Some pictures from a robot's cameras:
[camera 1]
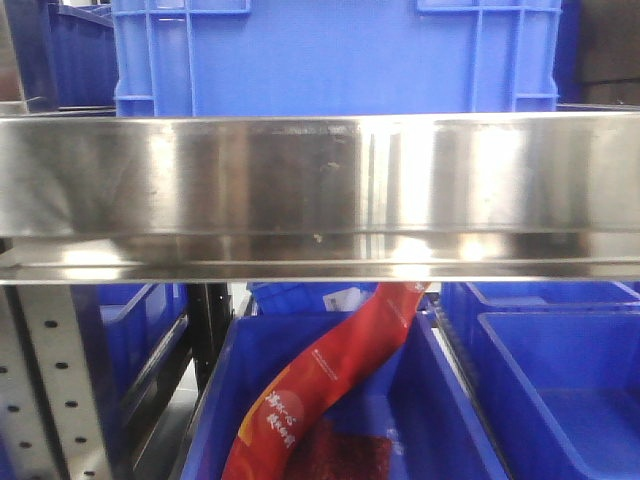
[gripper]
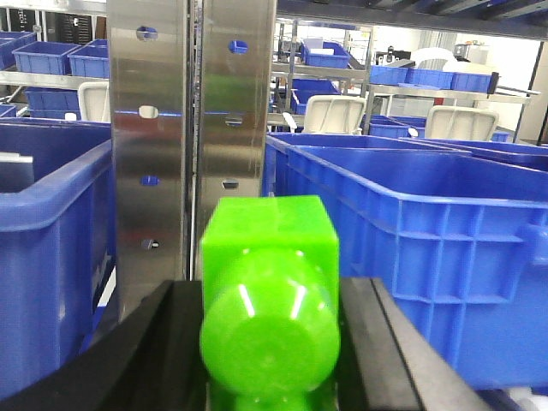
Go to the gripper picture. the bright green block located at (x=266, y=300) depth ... 0.080 m
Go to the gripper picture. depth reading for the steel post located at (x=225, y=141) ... 0.295 m
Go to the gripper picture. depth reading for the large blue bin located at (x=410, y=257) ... 0.307 m
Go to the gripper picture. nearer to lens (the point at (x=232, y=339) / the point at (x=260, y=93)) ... The point at (x=232, y=339)
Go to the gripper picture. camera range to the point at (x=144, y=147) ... 0.284 m
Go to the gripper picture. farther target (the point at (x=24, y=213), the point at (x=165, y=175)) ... The point at (x=165, y=175)
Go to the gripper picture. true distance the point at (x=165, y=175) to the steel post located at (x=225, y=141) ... 0.048 m
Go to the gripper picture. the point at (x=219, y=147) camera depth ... 0.296 m
